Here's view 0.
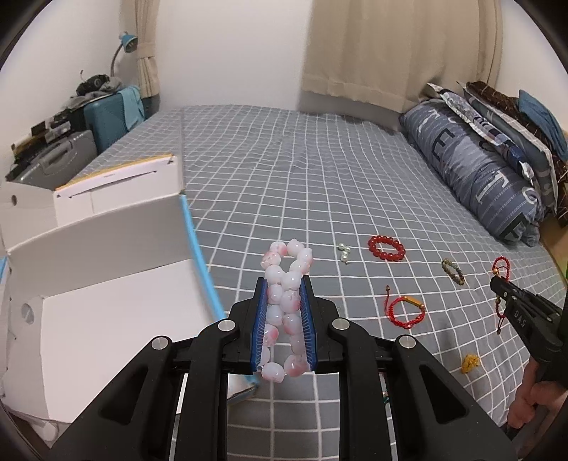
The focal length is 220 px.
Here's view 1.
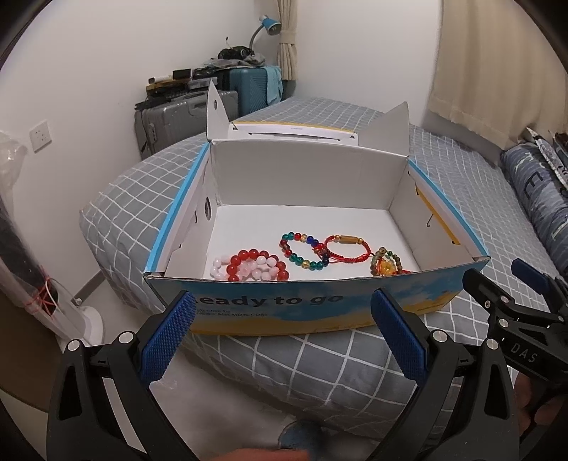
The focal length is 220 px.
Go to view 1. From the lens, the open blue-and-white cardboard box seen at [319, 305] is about 165 millimeters away.
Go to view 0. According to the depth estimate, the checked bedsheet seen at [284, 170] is 609 millimeters from the camera.
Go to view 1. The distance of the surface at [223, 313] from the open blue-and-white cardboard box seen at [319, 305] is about 79 millimeters.
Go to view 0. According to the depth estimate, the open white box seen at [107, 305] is 227 millimeters from the camera.
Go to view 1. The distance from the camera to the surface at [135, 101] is 638 millimeters.
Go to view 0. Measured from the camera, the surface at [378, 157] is 798 millimeters away.
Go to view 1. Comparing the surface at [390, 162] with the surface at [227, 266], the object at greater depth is the surface at [390, 162].
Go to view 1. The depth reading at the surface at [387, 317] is 88 millimeters.
